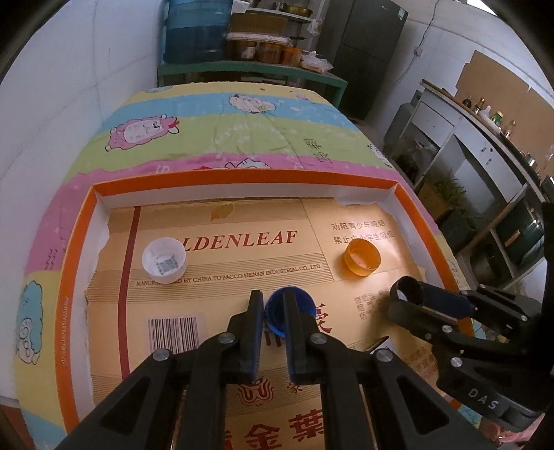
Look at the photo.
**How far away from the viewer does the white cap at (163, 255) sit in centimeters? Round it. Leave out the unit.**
13

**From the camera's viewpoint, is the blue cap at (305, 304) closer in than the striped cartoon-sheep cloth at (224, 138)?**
Yes.

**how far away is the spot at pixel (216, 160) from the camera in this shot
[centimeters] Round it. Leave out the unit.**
21

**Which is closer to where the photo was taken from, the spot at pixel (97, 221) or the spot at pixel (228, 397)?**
spot at pixel (228, 397)

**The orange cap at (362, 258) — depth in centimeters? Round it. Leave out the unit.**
16

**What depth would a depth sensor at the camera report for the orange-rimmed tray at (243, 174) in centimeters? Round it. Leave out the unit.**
16

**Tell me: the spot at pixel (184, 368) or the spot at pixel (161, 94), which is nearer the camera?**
spot at pixel (184, 368)

